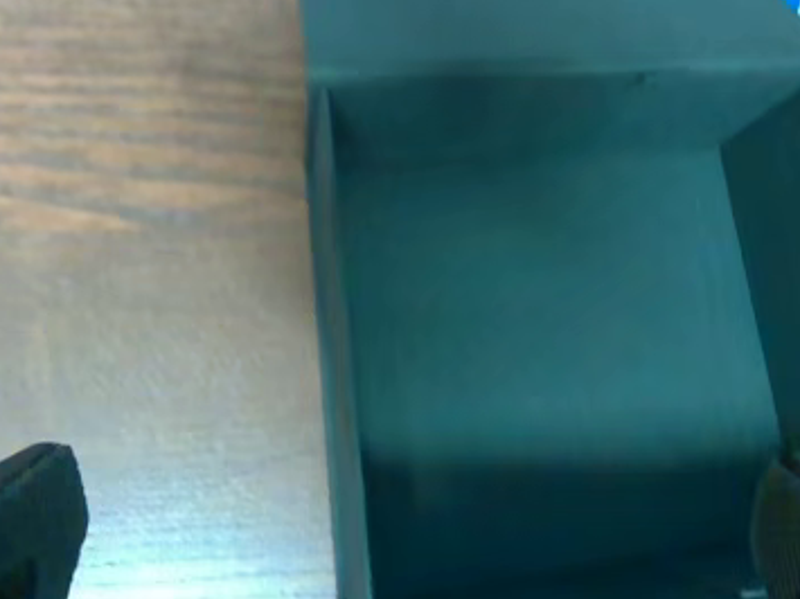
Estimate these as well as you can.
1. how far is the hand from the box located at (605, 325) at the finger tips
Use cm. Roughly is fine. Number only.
24
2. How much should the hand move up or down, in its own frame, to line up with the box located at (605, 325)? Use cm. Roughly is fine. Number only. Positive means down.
11
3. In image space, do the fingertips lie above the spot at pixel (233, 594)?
yes
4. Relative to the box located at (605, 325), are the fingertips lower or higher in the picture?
lower
